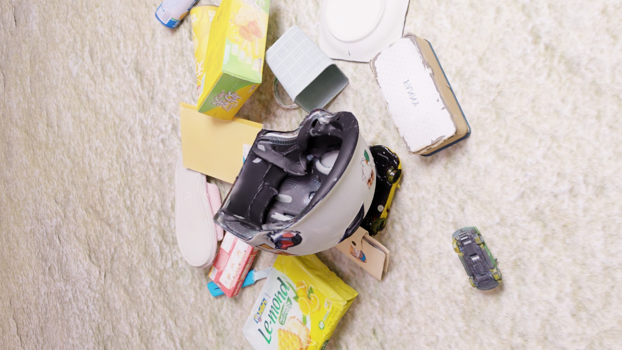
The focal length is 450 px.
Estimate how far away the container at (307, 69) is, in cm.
75.3
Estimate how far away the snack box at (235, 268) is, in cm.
90.7
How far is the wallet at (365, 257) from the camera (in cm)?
73.5
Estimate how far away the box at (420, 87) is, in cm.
65.9
